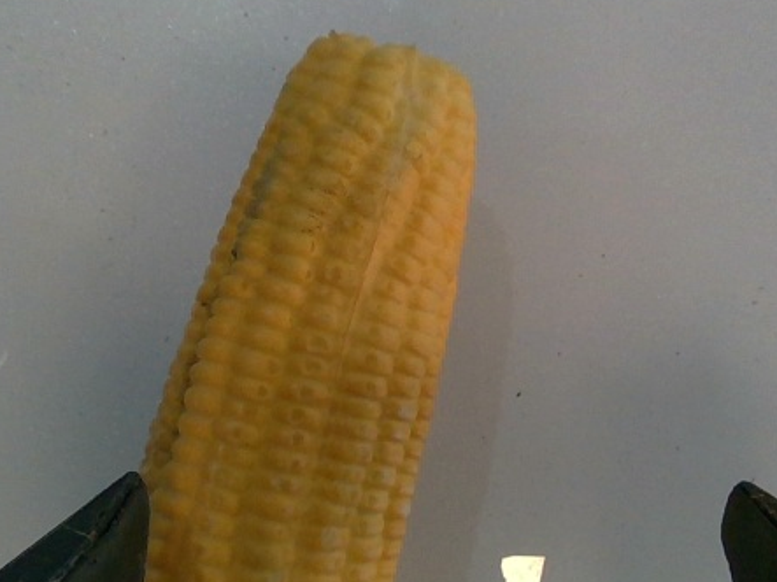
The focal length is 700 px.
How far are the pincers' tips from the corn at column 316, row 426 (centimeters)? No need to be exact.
2 cm

